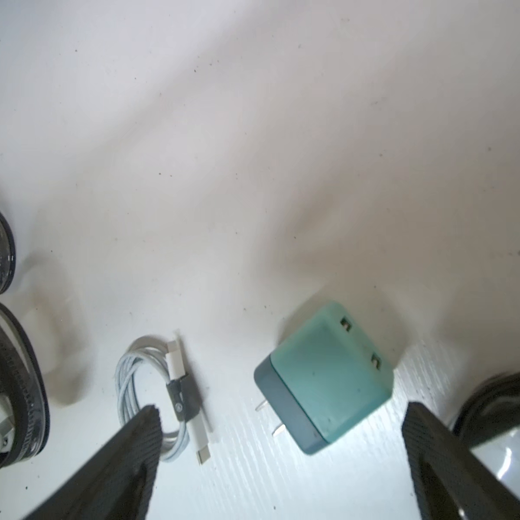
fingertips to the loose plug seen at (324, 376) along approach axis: 0.024 metres
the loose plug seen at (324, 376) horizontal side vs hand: Right
